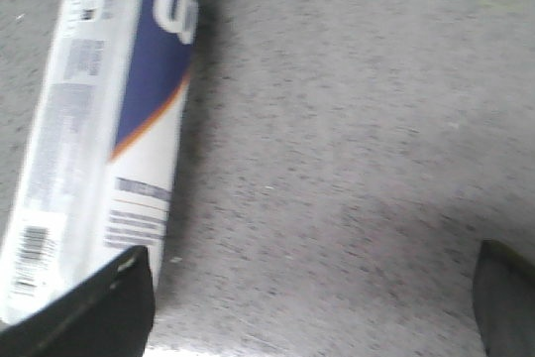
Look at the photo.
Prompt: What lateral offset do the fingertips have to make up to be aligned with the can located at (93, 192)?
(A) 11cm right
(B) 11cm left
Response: B

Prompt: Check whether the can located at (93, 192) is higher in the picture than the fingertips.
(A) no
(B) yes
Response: B

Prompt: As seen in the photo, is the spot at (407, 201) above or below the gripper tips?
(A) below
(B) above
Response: B

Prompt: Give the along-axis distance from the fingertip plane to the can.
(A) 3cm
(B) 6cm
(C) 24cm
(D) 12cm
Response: D

